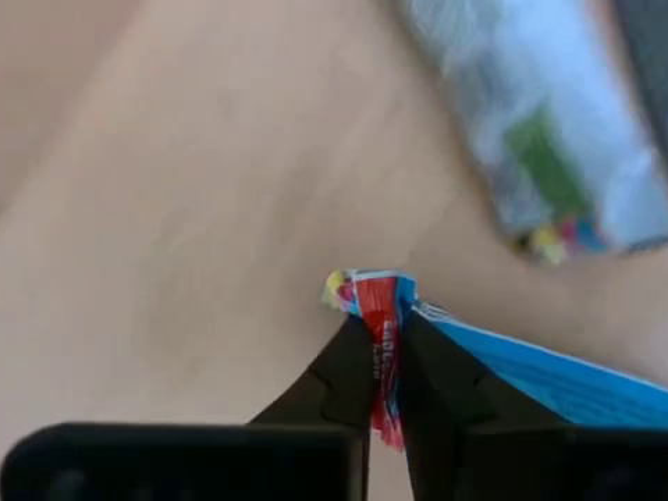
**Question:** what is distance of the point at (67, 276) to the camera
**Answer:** Looks like 5 inches.

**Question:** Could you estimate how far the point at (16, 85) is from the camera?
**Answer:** It's about 4 inches away.

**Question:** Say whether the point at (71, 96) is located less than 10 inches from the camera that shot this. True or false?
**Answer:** true

